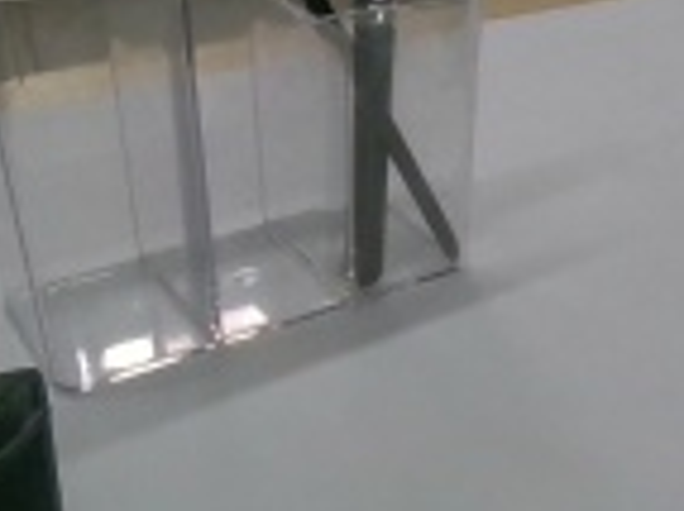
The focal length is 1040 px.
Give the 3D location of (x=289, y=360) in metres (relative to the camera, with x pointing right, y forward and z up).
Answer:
(-0.013, 0.281, -0.029)

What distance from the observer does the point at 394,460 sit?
244mm

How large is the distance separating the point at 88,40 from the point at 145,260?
0.183ft

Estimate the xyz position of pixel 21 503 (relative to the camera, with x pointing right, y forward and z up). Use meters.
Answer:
(-0.025, 0.084, -0.020)

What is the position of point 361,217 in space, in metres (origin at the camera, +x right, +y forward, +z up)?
(0.006, 0.288, 0.010)

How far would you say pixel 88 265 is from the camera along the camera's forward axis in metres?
0.254

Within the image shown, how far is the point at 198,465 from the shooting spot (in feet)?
0.807

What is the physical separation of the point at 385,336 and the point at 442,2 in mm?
90

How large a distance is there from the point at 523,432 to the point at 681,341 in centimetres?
6.3

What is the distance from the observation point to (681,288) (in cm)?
30.7

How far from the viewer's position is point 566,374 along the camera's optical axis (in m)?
0.272

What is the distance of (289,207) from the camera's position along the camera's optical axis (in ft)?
0.898

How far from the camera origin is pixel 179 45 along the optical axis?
0.790ft

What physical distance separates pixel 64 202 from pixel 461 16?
111mm

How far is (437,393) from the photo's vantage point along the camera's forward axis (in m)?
0.266

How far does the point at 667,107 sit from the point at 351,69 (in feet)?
0.694

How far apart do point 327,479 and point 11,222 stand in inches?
3.68

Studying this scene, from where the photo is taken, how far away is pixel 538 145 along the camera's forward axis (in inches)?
15.69
